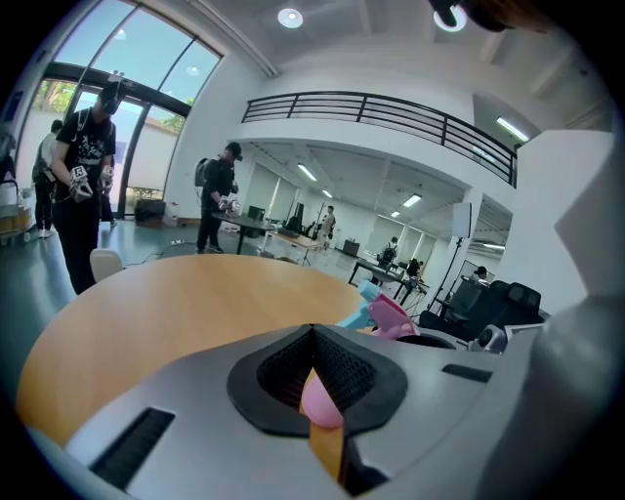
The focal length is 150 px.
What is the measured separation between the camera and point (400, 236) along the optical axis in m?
4.46

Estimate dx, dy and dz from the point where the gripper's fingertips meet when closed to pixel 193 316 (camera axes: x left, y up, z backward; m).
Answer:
(0.231, -0.067, -0.117)

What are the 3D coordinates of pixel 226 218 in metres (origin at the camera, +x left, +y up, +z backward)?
(0.858, 0.364, -1.360)

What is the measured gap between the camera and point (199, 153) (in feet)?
7.70

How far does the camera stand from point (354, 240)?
15.880ft

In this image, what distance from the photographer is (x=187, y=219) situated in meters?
2.73

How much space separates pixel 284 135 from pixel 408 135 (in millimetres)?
2008

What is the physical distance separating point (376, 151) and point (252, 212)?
11.526 ft

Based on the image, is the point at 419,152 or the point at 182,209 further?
the point at 182,209

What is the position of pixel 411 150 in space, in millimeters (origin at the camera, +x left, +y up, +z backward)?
(-1375, 1412, -1546)

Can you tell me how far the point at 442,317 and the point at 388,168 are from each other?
8.130 ft

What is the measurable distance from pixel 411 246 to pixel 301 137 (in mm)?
4668

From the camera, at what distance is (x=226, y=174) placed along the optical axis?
5.054 feet

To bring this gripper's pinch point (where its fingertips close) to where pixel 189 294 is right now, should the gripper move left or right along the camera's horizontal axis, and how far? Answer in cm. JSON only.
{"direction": "left", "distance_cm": 27.5}

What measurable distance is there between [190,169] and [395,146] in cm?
378.3

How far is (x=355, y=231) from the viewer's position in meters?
4.79

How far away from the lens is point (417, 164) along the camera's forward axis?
159.5 centimetres

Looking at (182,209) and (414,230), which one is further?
(414,230)

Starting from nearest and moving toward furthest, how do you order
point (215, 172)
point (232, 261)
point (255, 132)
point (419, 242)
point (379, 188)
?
1. point (232, 261)
2. point (215, 172)
3. point (255, 132)
4. point (379, 188)
5. point (419, 242)

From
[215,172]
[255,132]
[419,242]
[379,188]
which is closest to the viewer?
[215,172]

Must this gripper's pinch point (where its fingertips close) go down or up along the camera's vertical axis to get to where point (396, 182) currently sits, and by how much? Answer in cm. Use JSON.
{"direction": "up", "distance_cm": 163.6}

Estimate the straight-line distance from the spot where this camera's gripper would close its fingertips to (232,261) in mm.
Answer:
466

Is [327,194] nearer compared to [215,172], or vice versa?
[215,172]

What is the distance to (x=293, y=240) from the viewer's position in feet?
8.57

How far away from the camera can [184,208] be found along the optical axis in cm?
256.4

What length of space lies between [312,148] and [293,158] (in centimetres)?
110.6

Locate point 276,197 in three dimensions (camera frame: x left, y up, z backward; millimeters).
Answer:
(1130, 1879, -4679)
